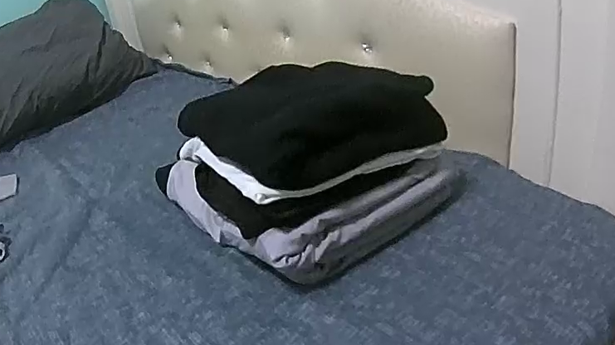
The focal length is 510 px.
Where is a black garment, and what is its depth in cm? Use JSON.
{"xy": [296, 128], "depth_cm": 47.4}
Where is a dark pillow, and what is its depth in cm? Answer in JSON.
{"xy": [52, 65], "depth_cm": 111.6}
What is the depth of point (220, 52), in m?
1.102
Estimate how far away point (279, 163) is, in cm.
47.4
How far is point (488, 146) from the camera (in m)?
0.676
